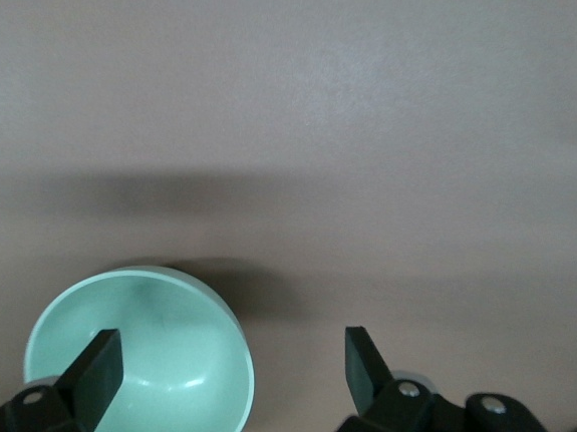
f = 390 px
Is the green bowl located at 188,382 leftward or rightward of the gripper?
left

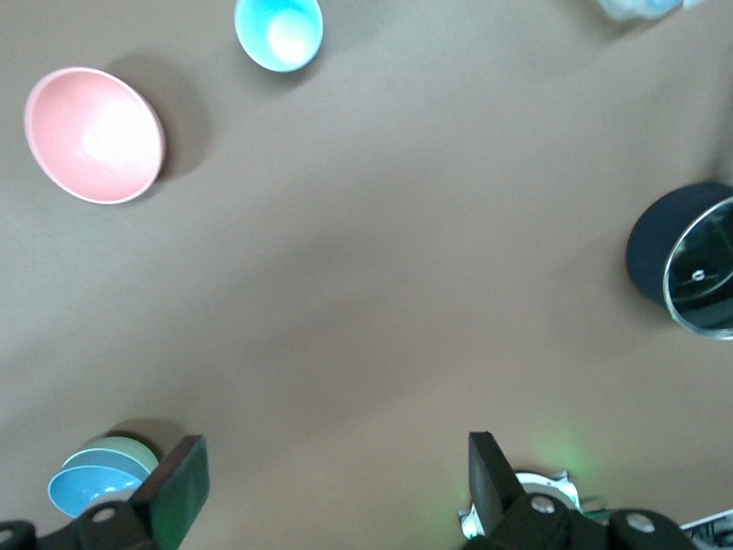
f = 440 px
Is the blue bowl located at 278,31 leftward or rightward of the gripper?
left

